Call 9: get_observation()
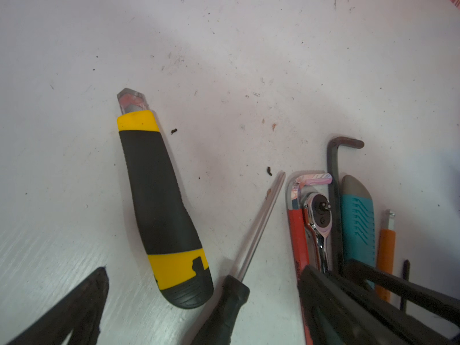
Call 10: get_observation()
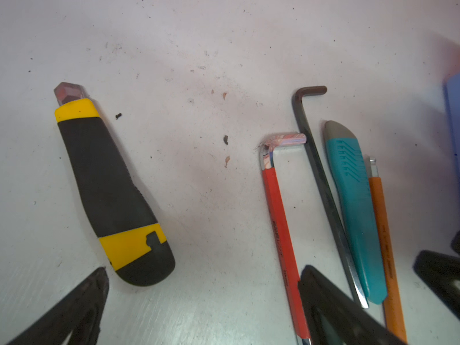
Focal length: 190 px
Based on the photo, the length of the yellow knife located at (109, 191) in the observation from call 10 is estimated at 161 mm.
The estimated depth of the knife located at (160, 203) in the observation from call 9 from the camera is 138 mm.
